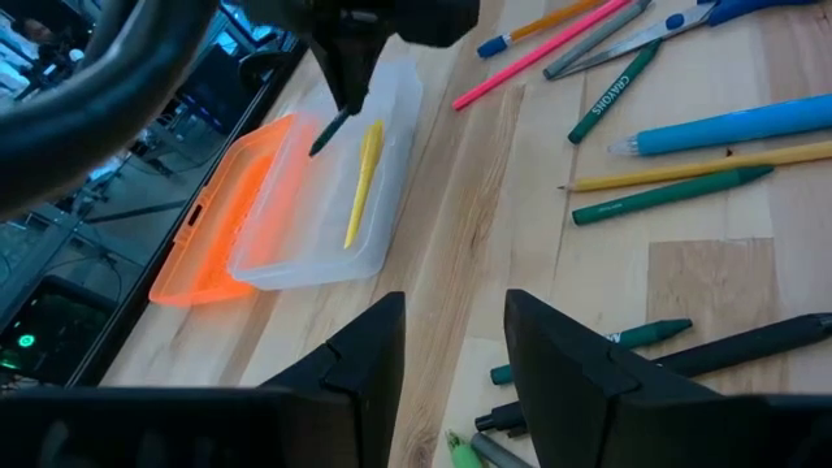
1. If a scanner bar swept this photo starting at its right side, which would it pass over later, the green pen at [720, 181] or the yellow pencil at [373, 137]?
The yellow pencil.
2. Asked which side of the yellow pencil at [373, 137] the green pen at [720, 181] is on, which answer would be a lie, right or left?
Left.
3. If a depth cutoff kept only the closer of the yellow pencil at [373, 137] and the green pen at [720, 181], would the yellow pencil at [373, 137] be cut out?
Yes.
